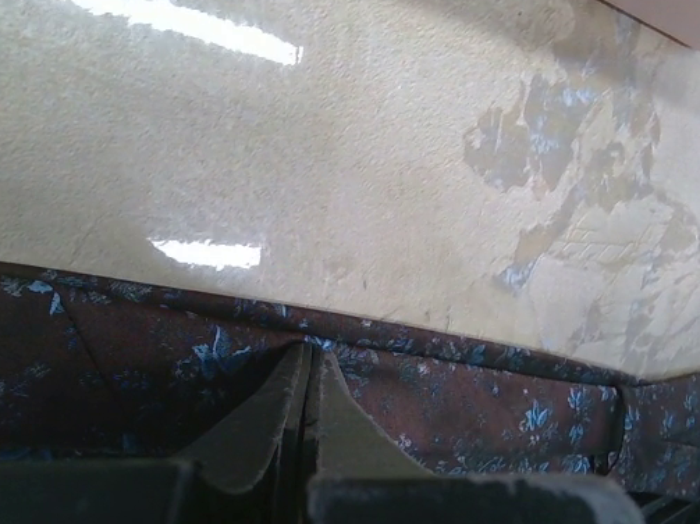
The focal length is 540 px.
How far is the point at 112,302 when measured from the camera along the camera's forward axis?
0.383 feet

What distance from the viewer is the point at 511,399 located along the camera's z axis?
219mm

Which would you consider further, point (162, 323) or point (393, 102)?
point (393, 102)

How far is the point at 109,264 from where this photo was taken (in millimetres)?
115

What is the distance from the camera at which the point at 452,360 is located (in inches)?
7.67

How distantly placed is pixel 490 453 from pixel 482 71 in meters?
0.145

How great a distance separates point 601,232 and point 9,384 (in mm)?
223

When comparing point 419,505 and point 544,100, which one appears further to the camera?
point 544,100

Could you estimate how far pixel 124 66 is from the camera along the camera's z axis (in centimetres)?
10.6

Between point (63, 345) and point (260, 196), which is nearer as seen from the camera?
point (63, 345)

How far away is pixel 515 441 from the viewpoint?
0.226 meters

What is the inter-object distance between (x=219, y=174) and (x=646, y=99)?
0.190 metres

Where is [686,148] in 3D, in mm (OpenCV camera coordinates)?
(162, -55, 262)

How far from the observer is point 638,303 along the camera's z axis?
11.02 inches

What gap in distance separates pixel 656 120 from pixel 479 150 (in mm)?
113

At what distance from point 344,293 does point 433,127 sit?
0.055m

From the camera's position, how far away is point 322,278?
0.496 feet

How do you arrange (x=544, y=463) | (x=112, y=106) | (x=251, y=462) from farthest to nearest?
(x=544, y=463), (x=112, y=106), (x=251, y=462)

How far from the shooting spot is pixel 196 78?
11.5 cm

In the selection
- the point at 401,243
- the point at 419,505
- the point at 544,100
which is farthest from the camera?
the point at 544,100

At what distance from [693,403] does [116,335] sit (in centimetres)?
37.2

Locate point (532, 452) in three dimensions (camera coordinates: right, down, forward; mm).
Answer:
(79, 83, 235)

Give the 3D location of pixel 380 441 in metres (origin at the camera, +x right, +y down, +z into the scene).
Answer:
(0.005, 0.028, 0.085)
